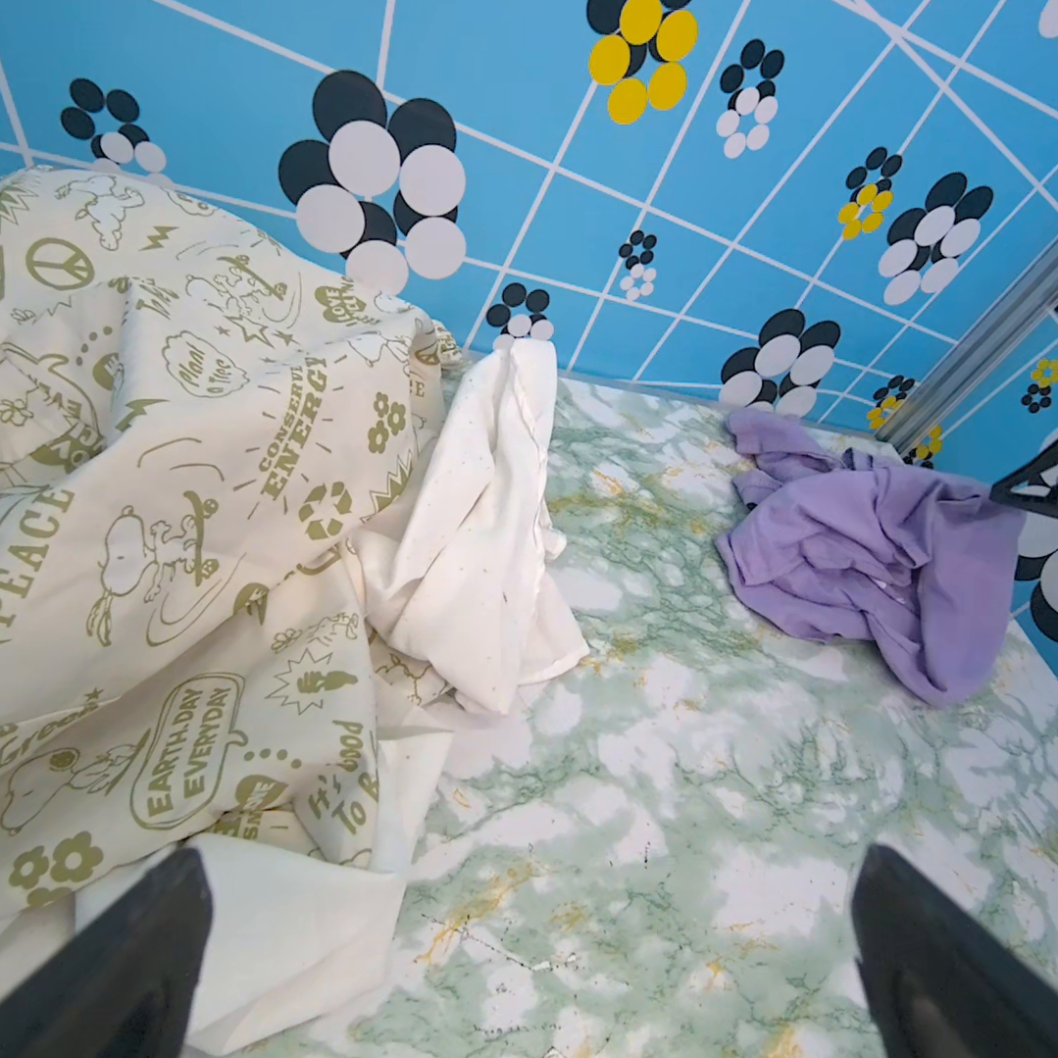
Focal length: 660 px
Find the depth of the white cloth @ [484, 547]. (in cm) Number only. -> 40.7
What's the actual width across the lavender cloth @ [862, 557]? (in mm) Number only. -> 262
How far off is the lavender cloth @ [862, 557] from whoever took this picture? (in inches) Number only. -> 23.4
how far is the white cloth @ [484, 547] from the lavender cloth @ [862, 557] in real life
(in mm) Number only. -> 379
